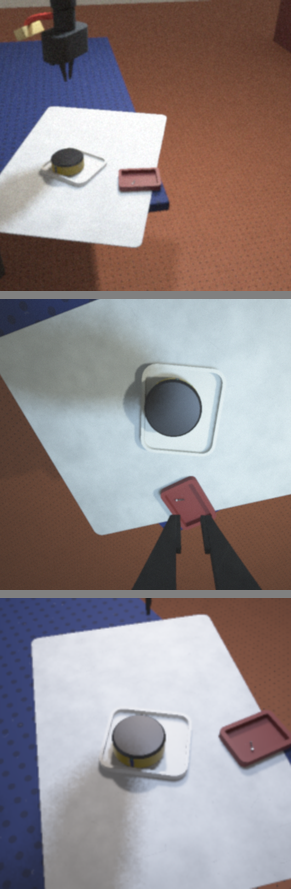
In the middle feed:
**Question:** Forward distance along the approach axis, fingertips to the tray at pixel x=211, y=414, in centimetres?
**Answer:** 24.0 cm

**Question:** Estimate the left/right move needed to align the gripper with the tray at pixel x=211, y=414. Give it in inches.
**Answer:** 1.9 in to the right

